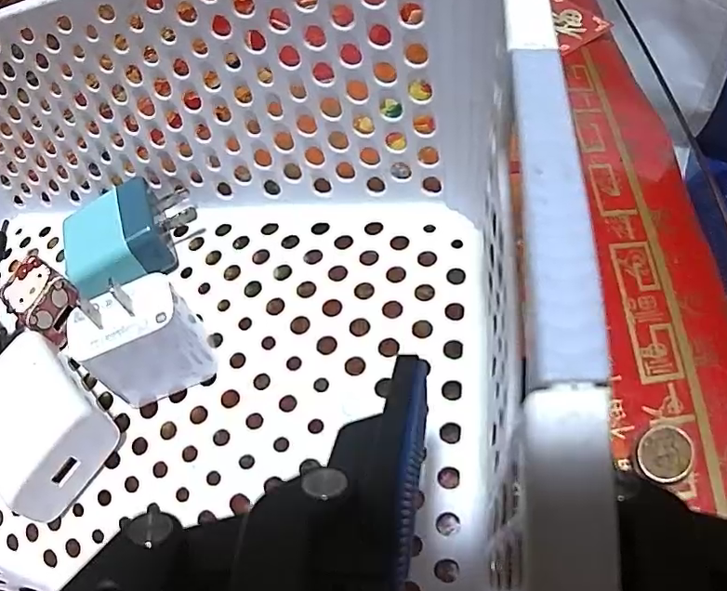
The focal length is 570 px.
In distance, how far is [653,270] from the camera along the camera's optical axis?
0.21 meters

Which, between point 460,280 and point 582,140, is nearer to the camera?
point 460,280

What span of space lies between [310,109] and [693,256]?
0.557 ft

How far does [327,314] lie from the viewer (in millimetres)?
215

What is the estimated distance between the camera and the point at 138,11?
18.9cm

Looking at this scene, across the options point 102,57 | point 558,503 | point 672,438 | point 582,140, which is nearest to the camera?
point 558,503

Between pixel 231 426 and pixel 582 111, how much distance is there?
0.740 ft

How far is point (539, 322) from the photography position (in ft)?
0.23

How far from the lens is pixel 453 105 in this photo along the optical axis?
0.625 feet

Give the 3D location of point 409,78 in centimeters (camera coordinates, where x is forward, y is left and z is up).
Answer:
(18.8, -1.5, 7.5)

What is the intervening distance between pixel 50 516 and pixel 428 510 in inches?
5.46

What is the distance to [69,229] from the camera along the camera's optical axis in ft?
0.75

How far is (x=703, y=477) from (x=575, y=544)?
14.6cm

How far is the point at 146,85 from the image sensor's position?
0.696ft

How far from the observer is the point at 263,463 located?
0.19 m

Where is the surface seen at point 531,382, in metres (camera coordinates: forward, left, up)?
(0.068, -0.020, -0.011)

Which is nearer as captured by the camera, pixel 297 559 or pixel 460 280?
pixel 297 559

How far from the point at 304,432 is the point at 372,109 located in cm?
11.7

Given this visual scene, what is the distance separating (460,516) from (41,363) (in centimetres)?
15.2

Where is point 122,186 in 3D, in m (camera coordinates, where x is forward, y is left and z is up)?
(0.235, 0.108, 0.045)

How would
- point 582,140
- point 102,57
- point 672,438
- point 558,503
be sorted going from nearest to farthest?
point 558,503, point 672,438, point 102,57, point 582,140

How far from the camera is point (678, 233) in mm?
222

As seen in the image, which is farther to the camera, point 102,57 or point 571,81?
point 571,81
